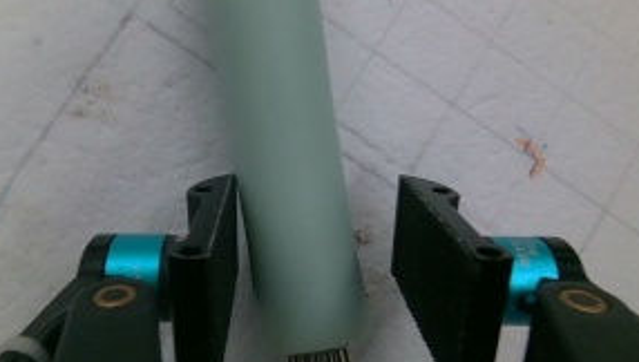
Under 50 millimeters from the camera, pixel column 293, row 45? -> No
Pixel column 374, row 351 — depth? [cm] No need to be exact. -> 12
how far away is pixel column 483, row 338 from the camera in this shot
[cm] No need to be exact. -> 7
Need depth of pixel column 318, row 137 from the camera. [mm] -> 92
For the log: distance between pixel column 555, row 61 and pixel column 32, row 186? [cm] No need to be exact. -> 13
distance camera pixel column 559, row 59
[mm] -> 134
